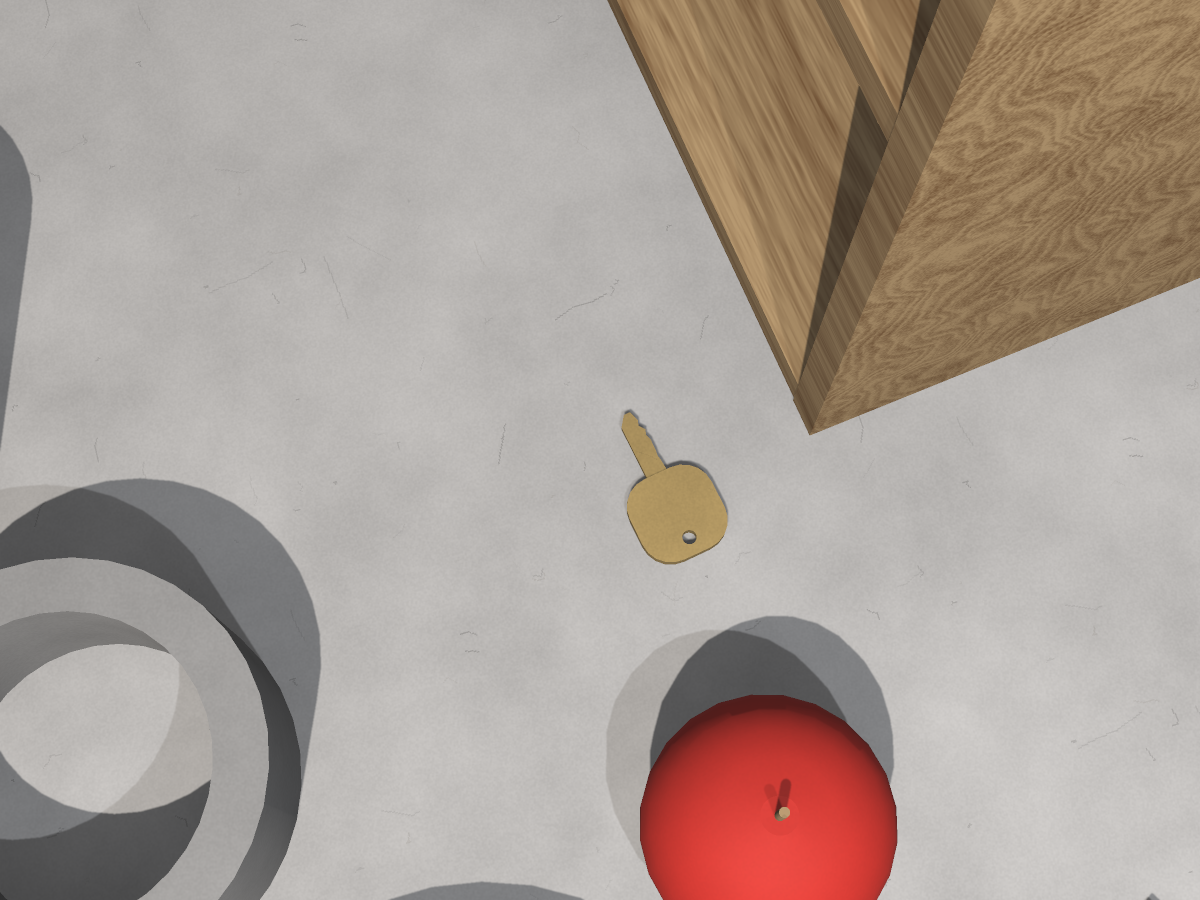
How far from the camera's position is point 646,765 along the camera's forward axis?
0.46 metres

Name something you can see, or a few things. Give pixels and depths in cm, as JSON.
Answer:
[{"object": "key", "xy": [671, 503], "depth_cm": 47.7}]

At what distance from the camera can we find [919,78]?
0.996ft

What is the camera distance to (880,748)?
1.515ft

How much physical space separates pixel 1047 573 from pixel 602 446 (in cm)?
12.8

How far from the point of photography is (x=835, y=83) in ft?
1.65

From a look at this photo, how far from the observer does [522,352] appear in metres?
0.49

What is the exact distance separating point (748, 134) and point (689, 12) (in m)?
0.04

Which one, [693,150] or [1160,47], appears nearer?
[1160,47]

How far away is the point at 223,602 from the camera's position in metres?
0.47

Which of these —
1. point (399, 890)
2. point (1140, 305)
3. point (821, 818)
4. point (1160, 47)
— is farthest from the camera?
point (1140, 305)

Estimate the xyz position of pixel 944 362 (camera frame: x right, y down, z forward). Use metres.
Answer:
(0.094, -0.024, 0.469)

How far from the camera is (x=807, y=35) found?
508 mm

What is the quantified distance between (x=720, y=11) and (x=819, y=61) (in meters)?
0.03

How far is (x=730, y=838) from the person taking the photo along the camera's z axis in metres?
0.40

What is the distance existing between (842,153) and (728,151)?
3.3 centimetres

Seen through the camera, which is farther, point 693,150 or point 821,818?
point 693,150

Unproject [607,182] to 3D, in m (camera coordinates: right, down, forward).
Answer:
(0.002, -0.079, 0.507)
